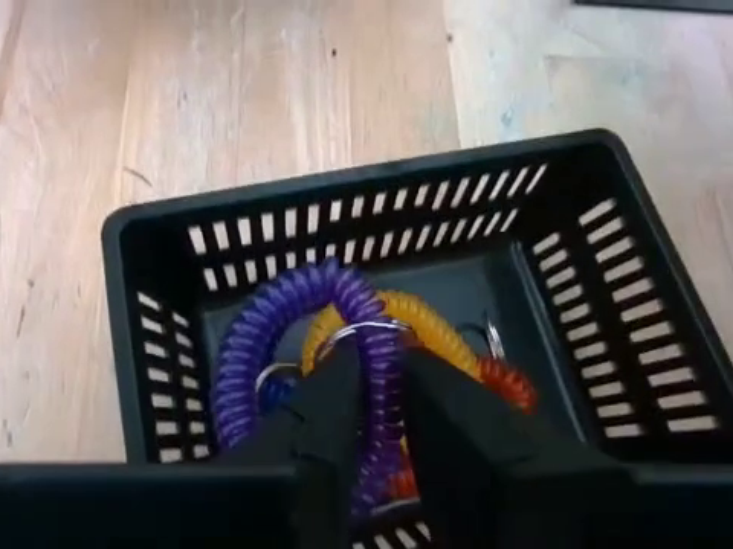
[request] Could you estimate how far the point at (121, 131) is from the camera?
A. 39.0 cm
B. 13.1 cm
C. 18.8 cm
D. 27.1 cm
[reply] C
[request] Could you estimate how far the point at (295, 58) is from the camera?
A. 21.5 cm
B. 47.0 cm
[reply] A
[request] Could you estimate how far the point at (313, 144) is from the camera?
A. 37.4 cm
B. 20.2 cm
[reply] B
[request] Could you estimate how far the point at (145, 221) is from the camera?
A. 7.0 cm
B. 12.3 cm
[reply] B
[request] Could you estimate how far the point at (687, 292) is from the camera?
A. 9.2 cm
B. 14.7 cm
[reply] B
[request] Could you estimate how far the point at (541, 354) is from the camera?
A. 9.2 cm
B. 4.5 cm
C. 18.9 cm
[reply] C
